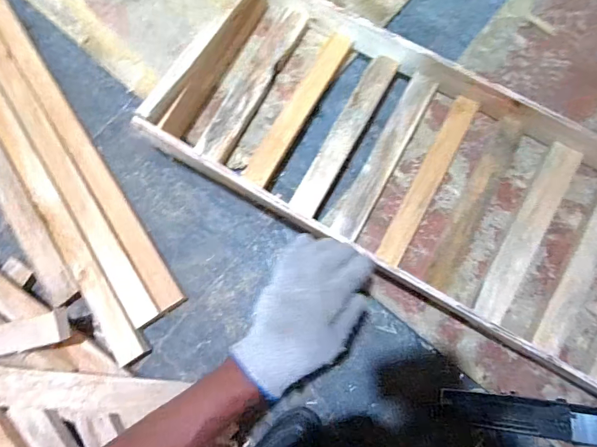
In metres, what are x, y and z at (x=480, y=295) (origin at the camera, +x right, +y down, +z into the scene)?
(0.245, 0.097, 0.497)

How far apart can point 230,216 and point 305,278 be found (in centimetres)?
21.4

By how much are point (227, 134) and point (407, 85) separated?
0.899ft

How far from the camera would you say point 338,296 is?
0.377m

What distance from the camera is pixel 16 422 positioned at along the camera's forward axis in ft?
1.629

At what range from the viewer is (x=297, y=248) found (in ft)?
1.370

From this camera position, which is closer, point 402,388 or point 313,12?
point 402,388

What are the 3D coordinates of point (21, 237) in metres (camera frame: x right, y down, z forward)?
(-0.401, 0.021, 0.553)

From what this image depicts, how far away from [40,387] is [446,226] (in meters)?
0.558

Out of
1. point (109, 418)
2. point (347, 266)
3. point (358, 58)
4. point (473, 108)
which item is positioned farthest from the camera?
point (358, 58)

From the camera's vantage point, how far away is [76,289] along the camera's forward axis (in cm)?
53.1

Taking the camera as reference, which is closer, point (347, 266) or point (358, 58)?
point (347, 266)

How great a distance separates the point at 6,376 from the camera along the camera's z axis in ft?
1.491

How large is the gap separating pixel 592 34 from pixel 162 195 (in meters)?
0.725

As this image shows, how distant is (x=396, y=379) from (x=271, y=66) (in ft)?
1.573

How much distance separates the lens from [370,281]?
0.510m

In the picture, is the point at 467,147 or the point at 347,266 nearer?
the point at 347,266

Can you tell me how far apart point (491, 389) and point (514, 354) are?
0.056 meters

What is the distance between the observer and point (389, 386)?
0.505 metres

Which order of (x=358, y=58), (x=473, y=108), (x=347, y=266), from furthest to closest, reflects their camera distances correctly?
(x=358, y=58) → (x=473, y=108) → (x=347, y=266)

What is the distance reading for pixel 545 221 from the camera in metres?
0.506

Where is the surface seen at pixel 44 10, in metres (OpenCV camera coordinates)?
(-0.409, -0.343, 0.615)

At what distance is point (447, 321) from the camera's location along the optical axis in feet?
1.641
